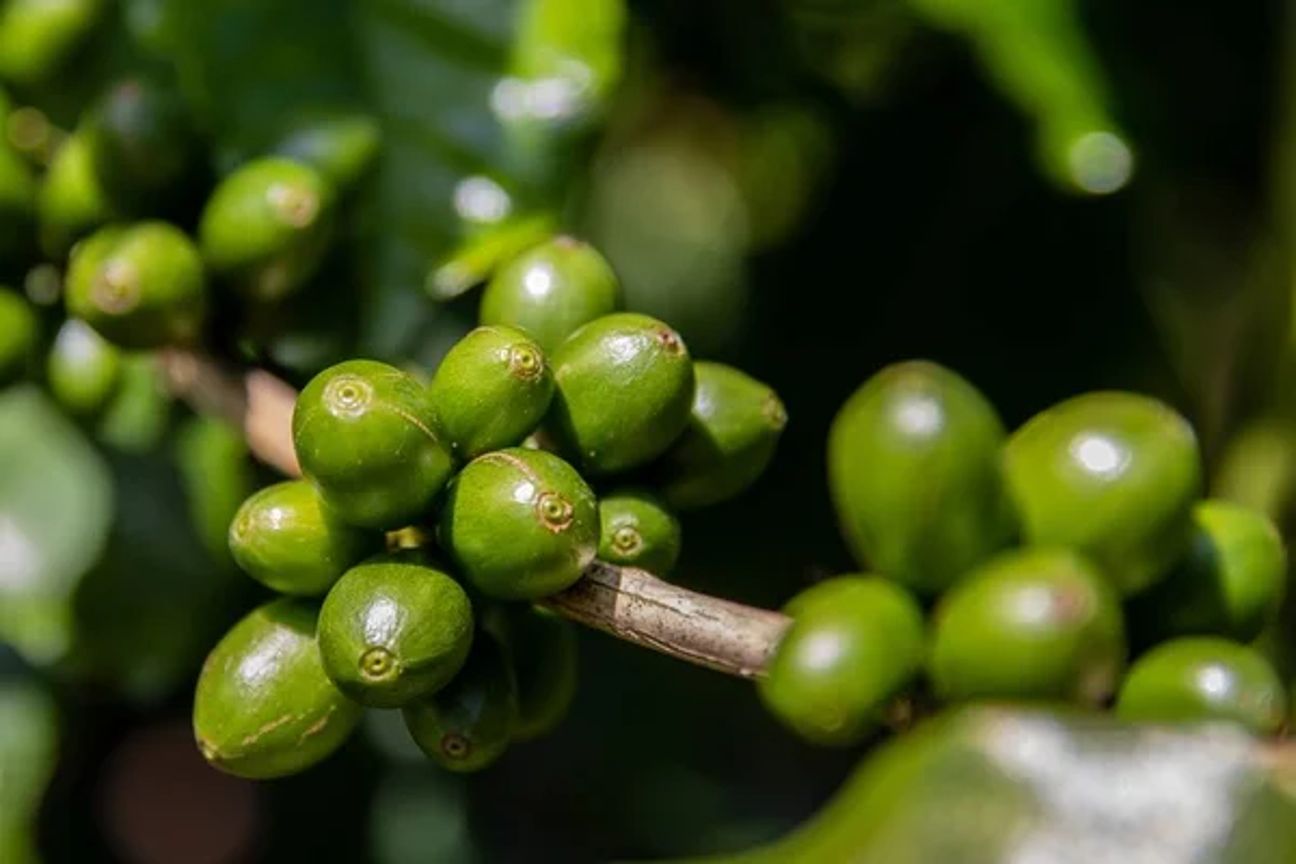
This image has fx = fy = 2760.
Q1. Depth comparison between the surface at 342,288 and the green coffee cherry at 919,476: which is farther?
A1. The surface at 342,288 is the farther one.

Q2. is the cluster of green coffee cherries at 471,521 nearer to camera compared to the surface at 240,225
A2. yes

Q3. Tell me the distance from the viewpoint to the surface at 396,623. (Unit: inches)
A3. The surface at 396,623 sits about 7.5 inches away.

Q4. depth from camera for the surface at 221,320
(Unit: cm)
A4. Around 24.8 centimetres.

